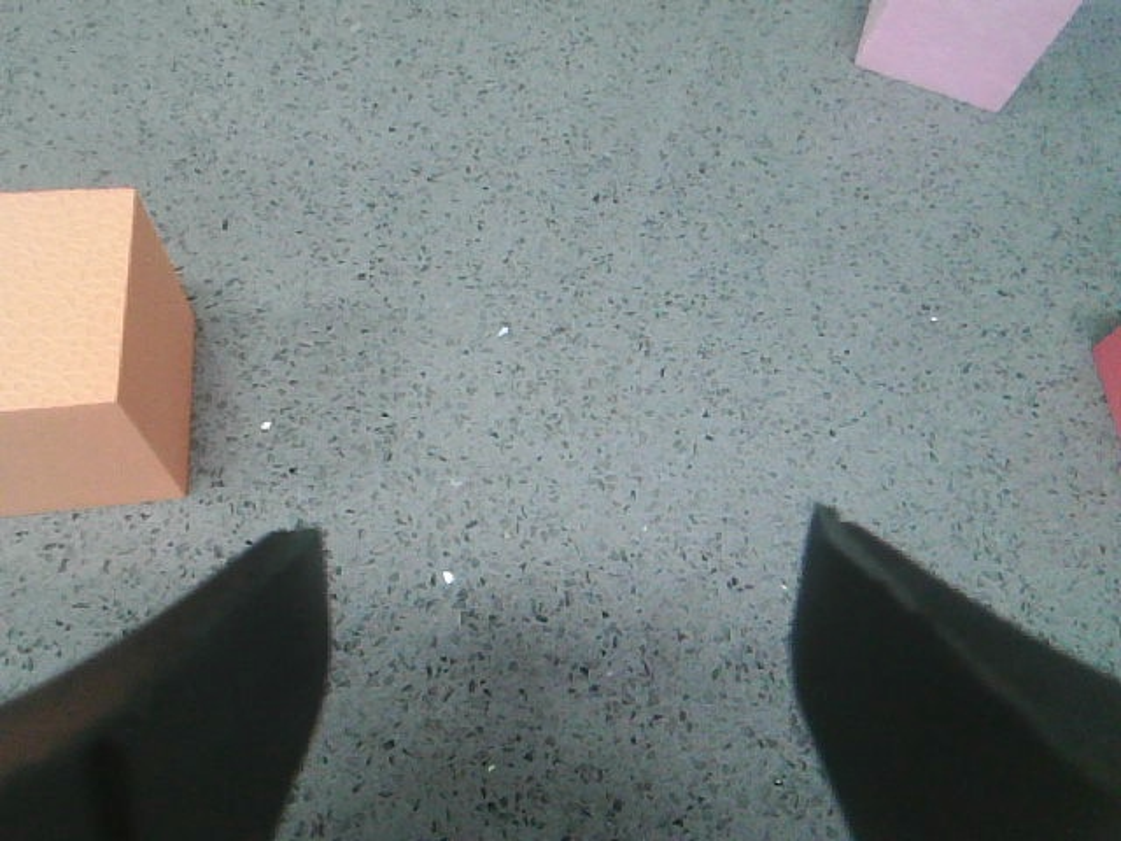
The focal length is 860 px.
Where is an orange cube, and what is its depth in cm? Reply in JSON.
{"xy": [95, 310], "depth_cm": 19.8}
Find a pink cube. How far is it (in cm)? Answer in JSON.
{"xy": [971, 51], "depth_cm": 33.9}
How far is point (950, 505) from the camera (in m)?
0.269
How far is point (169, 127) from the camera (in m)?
0.303
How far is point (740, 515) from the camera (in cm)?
25.9
